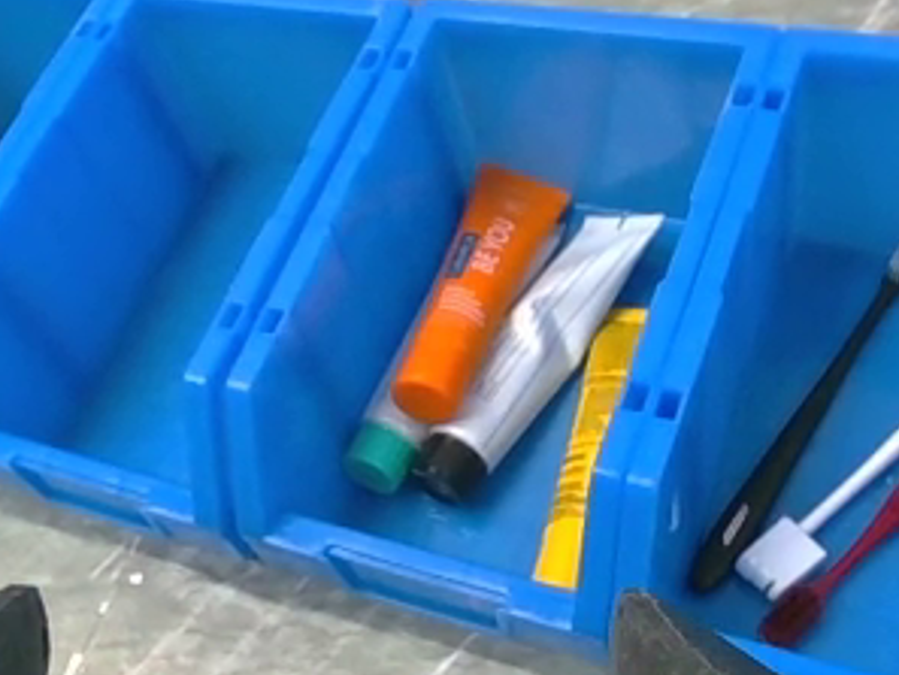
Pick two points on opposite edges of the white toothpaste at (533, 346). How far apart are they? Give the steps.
Physical span ≈ 3.6 cm
Edge pixels: (504, 327), (572, 372)
Span in pixels = √((572 − 504)² + (372 − 327)²) = 82 px
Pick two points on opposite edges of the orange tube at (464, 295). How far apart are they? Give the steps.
Physical span ≈ 3.3 cm
Edge pixels: (436, 284), (506, 313)
Span in pixels = √((506 − 436)² + (313 − 284)²) = 76 px
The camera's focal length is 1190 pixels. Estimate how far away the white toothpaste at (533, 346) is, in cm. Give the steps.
Distance from the camera = focal length × physical span / span in pixels = 1190 × 3.6 / 82 = 52.2 cm
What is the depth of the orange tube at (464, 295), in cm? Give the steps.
Distance from the camera = focal length × physical span / span in pixels = 1190 × 3.3 / 76 = 51.7 cm
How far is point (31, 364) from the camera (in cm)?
55.9
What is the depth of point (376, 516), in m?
0.521
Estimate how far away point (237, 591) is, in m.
0.529
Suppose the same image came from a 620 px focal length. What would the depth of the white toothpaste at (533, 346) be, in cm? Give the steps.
Distance from the camera = focal length × physical span / span in pixels = 620 × 3.6 / 82 = 27.2 cm
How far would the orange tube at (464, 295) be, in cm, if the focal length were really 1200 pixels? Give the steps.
Distance from the camera = focal length × physical span / span in pixels = 1200 × 3.3 / 76 = 52.1 cm
